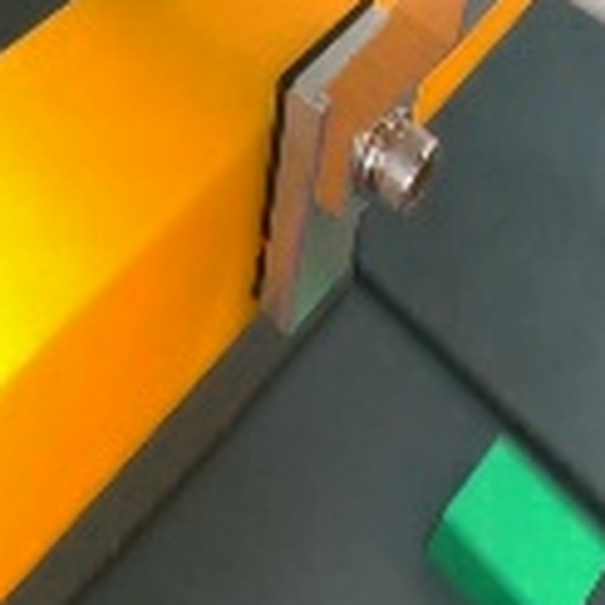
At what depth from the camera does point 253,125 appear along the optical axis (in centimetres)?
12.5

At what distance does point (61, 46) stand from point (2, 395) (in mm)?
53

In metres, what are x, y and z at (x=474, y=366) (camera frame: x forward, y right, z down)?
(0.425, 0.088, 0.026)

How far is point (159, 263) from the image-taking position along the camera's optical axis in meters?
0.12

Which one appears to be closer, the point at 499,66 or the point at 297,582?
the point at 297,582

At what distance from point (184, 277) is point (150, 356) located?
0.039 ft

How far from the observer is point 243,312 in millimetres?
151

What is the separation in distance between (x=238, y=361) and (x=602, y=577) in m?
0.19

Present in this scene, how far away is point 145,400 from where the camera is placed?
132 mm

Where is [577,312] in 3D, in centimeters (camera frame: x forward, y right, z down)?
(40.7, 13.2, 0.4)

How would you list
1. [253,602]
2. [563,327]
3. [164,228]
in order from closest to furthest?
[164,228], [253,602], [563,327]

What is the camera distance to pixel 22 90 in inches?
4.80

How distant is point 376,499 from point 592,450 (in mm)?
106

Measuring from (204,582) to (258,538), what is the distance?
31 millimetres

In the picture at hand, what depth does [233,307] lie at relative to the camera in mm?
146

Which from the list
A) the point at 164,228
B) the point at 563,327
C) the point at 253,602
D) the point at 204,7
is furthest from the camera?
the point at 563,327

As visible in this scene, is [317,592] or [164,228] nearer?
[164,228]

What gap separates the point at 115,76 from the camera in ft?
0.41

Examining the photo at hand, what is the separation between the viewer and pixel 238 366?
38.6 centimetres

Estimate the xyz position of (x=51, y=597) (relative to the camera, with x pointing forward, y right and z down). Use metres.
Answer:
(0.322, -0.110, 0.098)

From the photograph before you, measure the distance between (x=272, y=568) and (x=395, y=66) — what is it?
27.1 centimetres

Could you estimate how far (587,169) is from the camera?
40.6 cm

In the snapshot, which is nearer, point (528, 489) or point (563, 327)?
point (528, 489)
